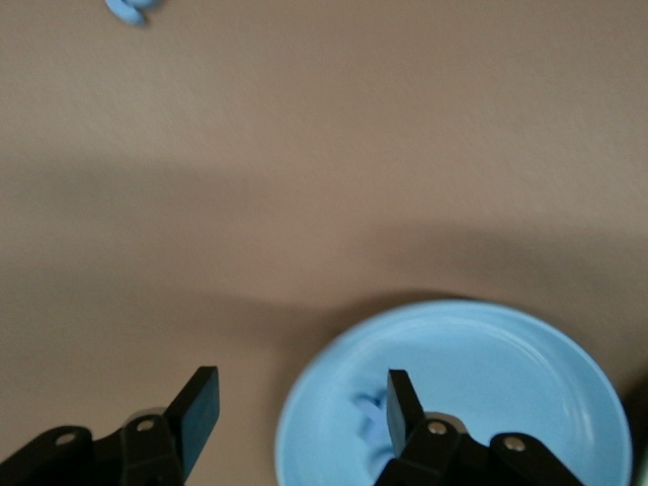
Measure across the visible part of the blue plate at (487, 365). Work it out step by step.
Real size ≈ 17.5 cm
Opposite edges: (291, 393), (615, 393)
Size in pixels = 615 - 291 = 324 px
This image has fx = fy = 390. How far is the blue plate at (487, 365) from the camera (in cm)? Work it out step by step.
Distance from the camera = focal length × real size / size in pixels = 390 × 17.5 / 324 = 21.1 cm
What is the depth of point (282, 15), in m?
0.210
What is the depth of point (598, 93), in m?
0.207
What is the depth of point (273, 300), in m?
0.239
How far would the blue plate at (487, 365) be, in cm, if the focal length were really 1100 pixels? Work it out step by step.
Distance from the camera = focal length × real size / size in pixels = 1100 × 17.5 / 324 = 59.4 cm
